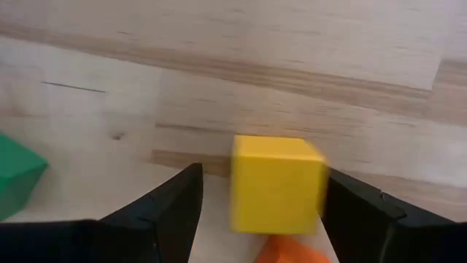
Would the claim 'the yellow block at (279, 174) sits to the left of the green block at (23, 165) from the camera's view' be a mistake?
Yes.
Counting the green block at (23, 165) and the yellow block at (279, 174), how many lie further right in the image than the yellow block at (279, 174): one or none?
None.
